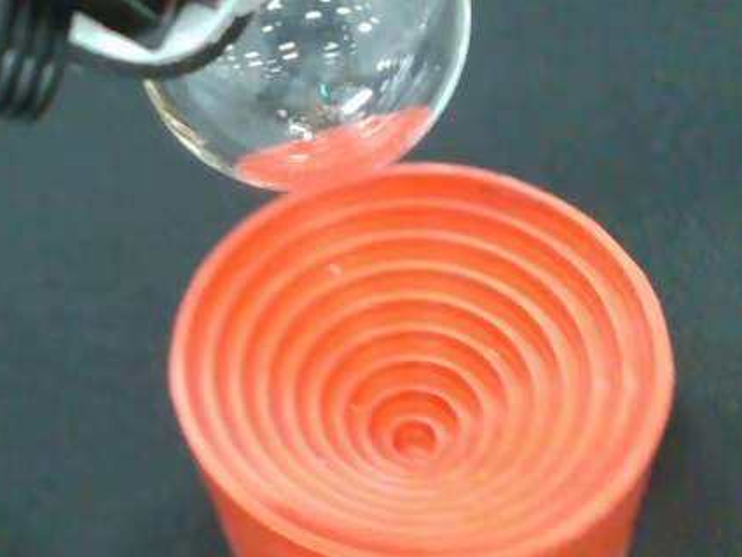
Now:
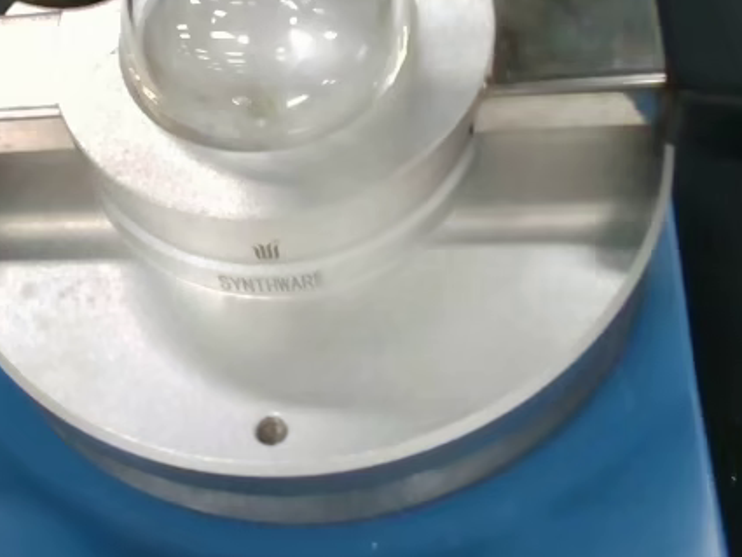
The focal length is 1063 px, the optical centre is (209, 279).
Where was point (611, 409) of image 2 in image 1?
out of view
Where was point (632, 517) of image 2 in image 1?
out of view
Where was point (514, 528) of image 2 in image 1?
out of view
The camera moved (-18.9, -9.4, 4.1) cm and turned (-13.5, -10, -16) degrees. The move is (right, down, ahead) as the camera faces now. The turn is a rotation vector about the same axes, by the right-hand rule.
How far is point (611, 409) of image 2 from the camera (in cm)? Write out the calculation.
In image 1: out of view, so can't triangulate
Depth ~ 21.4 cm
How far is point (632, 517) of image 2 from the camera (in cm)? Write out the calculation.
In image 1: out of view, so can't triangulate
Depth ~ 20.4 cm
